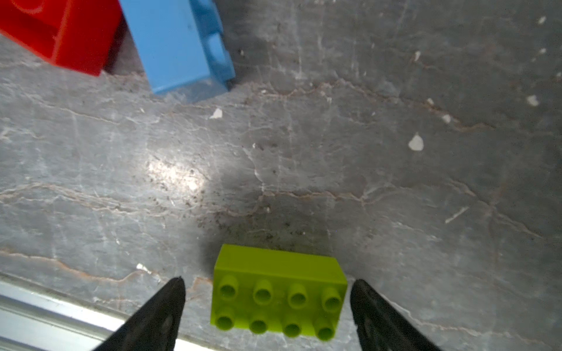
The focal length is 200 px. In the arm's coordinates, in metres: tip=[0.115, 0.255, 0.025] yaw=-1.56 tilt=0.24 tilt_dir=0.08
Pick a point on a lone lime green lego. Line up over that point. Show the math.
Lone lime green lego: at (278, 292)
Where the gripper would land: (266, 287)
Gap right in the picture ≈ 0.006 m
Gap up in the picture ≈ 0.000 m
Picture right, in the arm's axes = (cos(yaw), sin(yaw)) = (cos(-1.56), sin(-1.56)) = (0.011, -1.000)
Picture up, in the arm's axes = (-sin(yaw), cos(yaw)) = (1.000, 0.011)
Move = gap right × picture right + gap up × picture up = 0.006 × (0.011, -1.000) + 0.000 × (1.000, 0.011) = (0.000, -0.006) m
New position = tip + move = (0.115, 0.255) + (0.000, -0.006) = (0.115, 0.249) m
Length of the move = √(0.000² + (-0.006)²) = 0.006 m
Lined up to begin with (within 0.02 m)? 0.006 < 0.02, so yes
